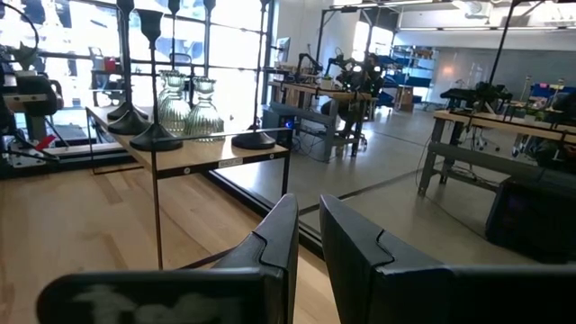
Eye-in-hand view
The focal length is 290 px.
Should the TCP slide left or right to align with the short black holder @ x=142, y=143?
Left, as far as I can tell.
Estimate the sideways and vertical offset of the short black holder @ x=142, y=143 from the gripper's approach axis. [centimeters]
Move 20 centimeters left and 6 centimeters down.
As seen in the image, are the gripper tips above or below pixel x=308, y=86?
The gripper tips appear below pixel x=308, y=86 in the image.
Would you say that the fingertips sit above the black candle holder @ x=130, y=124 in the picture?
No.
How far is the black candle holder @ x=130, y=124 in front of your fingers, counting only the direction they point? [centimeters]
34 centimeters or so.
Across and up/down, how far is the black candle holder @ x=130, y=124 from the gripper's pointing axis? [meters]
Go 0.25 meters left and 0.05 meters down.
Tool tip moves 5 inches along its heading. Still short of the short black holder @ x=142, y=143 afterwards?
Yes.
